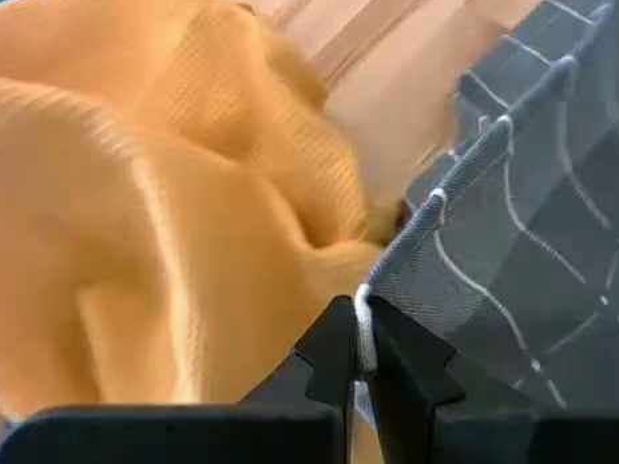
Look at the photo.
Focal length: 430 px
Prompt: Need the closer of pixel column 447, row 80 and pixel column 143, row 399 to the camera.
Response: Pixel column 143, row 399

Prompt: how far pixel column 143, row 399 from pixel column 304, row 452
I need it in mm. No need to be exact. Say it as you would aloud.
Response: One hundred thirty-eight millimetres

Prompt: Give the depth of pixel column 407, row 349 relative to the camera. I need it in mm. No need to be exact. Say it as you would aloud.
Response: Seventy-four millimetres

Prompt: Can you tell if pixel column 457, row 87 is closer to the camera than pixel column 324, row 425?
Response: No

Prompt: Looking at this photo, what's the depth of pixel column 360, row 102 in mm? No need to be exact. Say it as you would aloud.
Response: Two hundred forty-five millimetres

